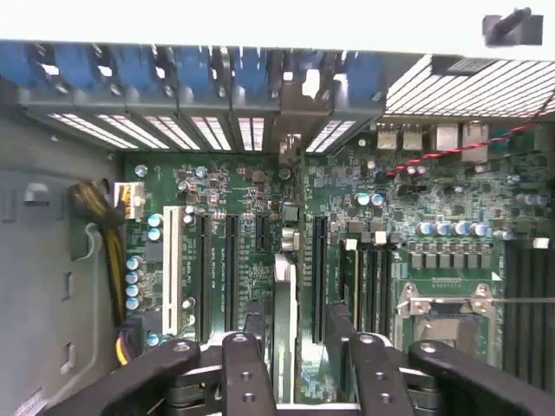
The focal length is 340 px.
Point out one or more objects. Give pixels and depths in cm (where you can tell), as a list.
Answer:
- motherboard [434,199]: 25.0 cm
- upright gpu [284,303]

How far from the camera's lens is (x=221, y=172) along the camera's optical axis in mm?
242

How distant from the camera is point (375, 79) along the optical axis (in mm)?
126

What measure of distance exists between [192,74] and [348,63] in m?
0.056

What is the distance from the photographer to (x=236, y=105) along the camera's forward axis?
133 millimetres

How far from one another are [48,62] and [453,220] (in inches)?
10.06

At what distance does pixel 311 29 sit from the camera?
0.093 meters

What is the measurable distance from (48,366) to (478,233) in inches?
10.81

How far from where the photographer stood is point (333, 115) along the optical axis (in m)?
0.141

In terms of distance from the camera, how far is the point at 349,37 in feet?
0.307

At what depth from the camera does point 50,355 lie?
16.7cm

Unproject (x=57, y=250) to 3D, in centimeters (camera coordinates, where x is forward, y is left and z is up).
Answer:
(17.1, 11.1, -2.0)

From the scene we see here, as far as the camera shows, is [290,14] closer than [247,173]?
Yes

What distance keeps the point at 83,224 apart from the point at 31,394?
8.6 cm

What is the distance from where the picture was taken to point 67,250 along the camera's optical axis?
0.180 metres

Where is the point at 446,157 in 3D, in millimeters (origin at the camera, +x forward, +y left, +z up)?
(235, -118, 38)

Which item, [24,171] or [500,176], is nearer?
[24,171]

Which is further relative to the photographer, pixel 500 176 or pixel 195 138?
pixel 500 176
